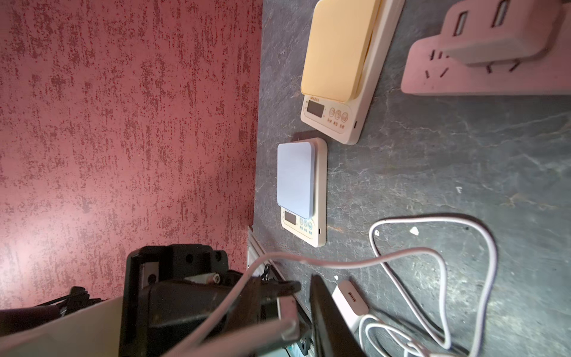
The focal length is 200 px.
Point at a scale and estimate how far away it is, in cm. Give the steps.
Pixel: (302, 156)
Edges: (301, 238), (302, 140)
Size in pixels = sqrt((302 - 301)**2 + (238 - 140)**2) = 98 px
Physical size ~ 17.5 cm
Depth = focal length * physical size / size in pixels = 200 * 17.5 / 98 = 35.7 cm
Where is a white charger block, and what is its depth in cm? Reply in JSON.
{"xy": [354, 309], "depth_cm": 26.7}
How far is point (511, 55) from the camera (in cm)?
11.9
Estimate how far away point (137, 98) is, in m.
0.527
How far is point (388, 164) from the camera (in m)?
0.243
